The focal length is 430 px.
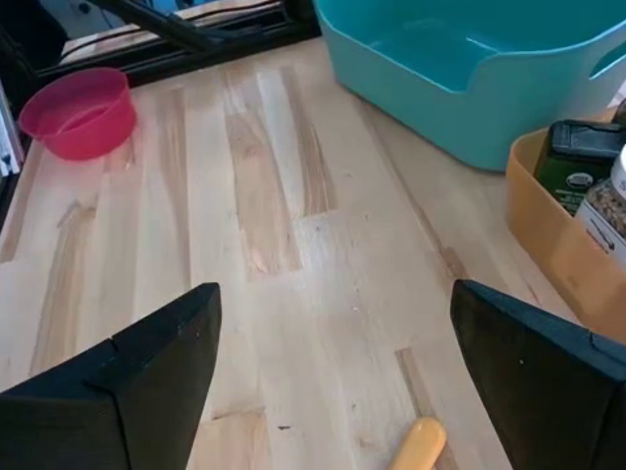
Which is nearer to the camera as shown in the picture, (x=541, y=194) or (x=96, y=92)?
(x=541, y=194)

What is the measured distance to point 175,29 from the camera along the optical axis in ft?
1.618

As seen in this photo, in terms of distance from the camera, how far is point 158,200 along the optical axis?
0.395 meters

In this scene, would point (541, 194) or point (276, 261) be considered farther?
point (276, 261)

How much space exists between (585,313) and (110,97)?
50.3 cm

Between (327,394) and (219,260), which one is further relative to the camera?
(219,260)

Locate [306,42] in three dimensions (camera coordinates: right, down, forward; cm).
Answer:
(-0.8, -23.9, 52.7)

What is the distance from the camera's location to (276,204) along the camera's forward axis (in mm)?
369

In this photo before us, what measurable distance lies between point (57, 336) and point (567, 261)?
357mm

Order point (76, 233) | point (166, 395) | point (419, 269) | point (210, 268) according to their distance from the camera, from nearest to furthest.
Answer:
point (166, 395) < point (419, 269) < point (210, 268) < point (76, 233)

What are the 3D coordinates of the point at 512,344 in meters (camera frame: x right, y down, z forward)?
(0.038, 0.021, 0.082)

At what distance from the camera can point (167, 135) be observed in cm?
45.5

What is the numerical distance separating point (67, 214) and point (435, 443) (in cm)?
37.0

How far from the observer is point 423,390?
0.257 meters

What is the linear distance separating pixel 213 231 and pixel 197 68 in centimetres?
27.1

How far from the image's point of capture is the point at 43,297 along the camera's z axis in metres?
0.345

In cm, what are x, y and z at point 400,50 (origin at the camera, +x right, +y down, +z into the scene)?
(9.8, -20.7, 47.9)

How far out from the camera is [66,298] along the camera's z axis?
1.116ft

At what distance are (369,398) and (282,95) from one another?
0.333 m

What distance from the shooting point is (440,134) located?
36.0 centimetres

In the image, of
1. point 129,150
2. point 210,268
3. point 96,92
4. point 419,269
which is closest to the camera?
point 419,269

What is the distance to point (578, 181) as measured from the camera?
254 mm

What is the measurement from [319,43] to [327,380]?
0.410 metres
